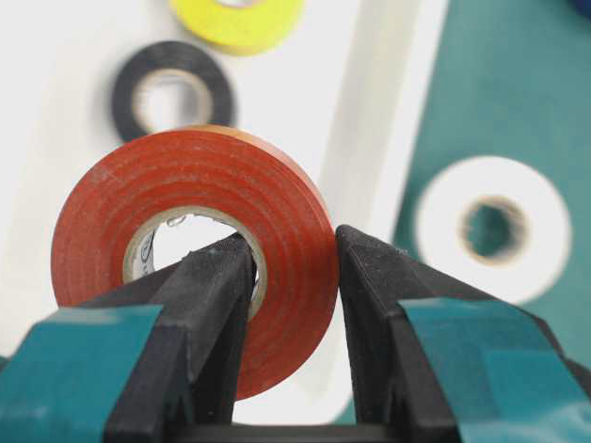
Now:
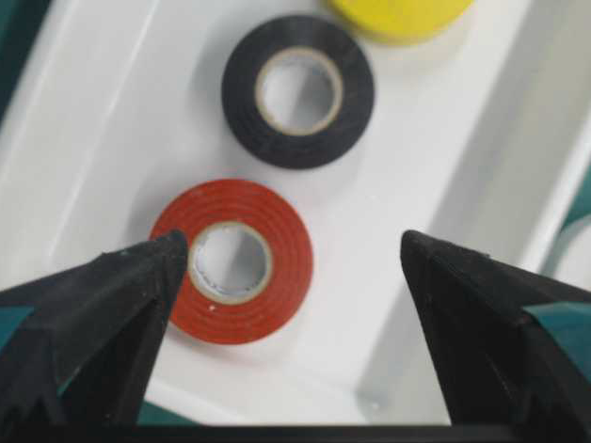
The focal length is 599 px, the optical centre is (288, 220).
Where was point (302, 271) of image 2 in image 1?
hidden
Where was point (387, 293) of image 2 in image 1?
hidden
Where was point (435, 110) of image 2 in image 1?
[296, 103]
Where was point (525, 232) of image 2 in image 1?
[374, 191]
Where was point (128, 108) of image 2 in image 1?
[36, 142]
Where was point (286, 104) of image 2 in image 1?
[164, 117]
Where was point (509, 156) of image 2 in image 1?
[364, 131]
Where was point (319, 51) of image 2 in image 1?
[181, 68]
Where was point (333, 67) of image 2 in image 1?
[195, 79]
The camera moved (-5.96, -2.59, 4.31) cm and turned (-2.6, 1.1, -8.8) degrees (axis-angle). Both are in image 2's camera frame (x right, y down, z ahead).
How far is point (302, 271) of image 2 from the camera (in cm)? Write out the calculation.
Match in image 1: hidden, so can't triangulate
Depth by eye ~ 26.3 cm
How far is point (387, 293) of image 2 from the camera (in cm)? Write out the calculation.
Match in image 1: hidden, so can't triangulate
Depth by eye ~ 28.4 cm
